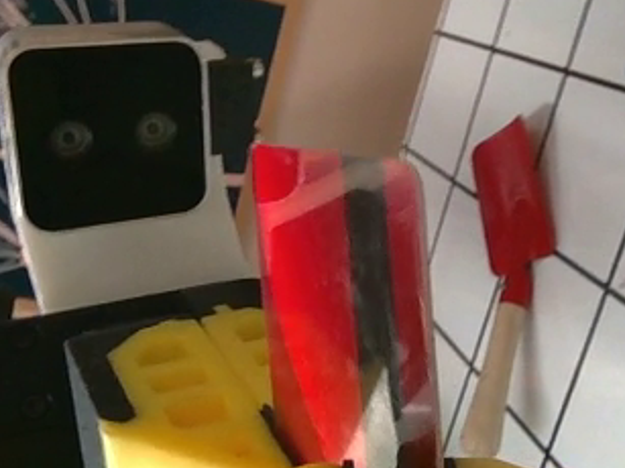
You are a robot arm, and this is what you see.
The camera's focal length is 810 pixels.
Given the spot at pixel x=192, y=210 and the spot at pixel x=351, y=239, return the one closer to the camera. the spot at pixel x=351, y=239
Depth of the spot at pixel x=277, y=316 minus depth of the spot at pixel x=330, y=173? ~0.027 metres
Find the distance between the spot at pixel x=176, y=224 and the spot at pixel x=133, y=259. ~0.013 metres
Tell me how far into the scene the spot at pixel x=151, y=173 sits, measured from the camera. ~0.189 metres
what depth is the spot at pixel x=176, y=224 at ~0.195 metres
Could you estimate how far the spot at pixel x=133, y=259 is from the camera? ~0.193 metres
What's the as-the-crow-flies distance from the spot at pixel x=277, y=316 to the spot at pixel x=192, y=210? ~0.087 metres
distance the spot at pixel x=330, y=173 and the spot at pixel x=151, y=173 ~0.109 metres
